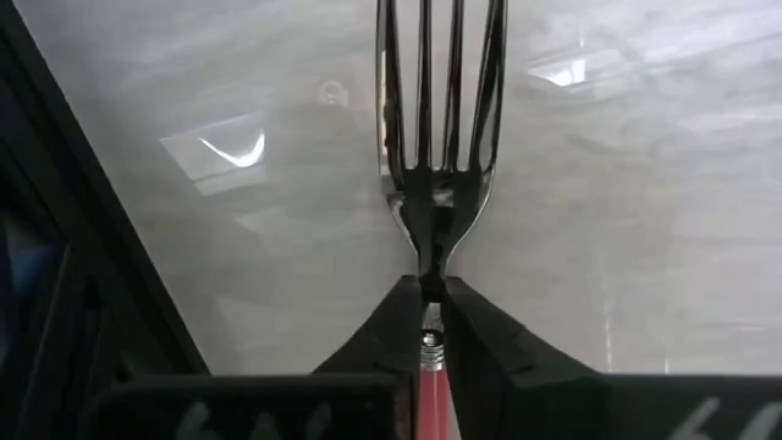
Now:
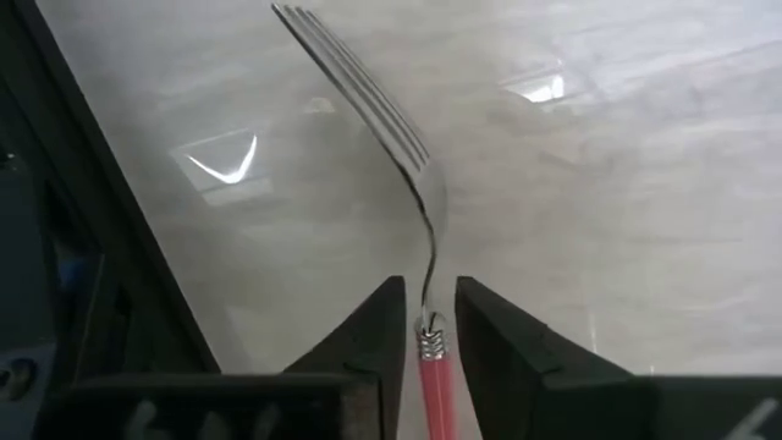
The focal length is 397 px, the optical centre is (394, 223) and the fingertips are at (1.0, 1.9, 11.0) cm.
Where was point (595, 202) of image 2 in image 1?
[632, 197]
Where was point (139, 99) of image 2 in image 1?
[108, 67]
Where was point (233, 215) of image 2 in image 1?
[229, 206]
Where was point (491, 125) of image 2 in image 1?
[518, 108]
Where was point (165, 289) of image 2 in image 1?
[145, 282]
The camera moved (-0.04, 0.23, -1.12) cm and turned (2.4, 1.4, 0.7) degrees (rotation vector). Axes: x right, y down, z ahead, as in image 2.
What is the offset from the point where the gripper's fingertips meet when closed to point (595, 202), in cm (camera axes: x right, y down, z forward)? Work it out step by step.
Match in image 1: (632, 197)
Lens distortion: small
Without the rotation = (632, 197) rotated by (-2.4, -1.4, -0.7) degrees = (618, 211)
Shift in x = 618 − 595 = 23 px
Pixels from centre = 618 − 394 = 224 px
Depth = (focal length × move right − pixels from centre × move ahead) / shift = (397 × (-0.04) − 224 × (-1.12)) / 23 = (-15.88 − (-250.88)) / 23 = 235 / 23 = 10.2 cm
Right of the camera = (x − centre x) × depth / focal length = (595 − 394) × 10.2 / 397 = 5.2 cm
Down from the camera = (y − centre y) × depth / focal length = (202 − 223) × 10.2 / 397 = -0.5 cm
From the fingertips = (right, down, depth) − fingertips = (5.2, -0.5, 10.2) − (1.0, 1.9, 11.0) = (4.2, -2.4, -0.8) cm
Is that point where the fingertips would close? no
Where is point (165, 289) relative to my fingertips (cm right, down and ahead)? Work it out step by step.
Match in image 1: (145, 282)
Lens distortion: small
Without the rotation = (145, 282) rotated by (-2.4, -1.4, -0.7) degrees = (130, 303)
Shift in x = 130 − 165 = -35 px
Pixels from centre = 130 − 394 = -264 px
Depth = (focal length × move right − pixels from centre × move ahead) / shift = (397 × (-0.04) − (-264) × (-1.12)) / (-35) = (-15.88 − 295.68) / (-35) = -311.56 / (-35) = 8.9 cm
Right of the camera = (x − centre x) × depth / focal length = (165 − 394) × 8.9 / 397 = -5.1 cm
Down from the camera = (y − centre y) × depth / focal length = (289 − 223) × 8.9 / 397 = 1.5 cm
From the fingertips = (right, down, depth) − fingertips = (-5.1, 1.5, 8.9) − (1.0, 1.9, 11.0) = (-6.1, -0.4, -2.1) cm
Is that point where the fingertips would close? no
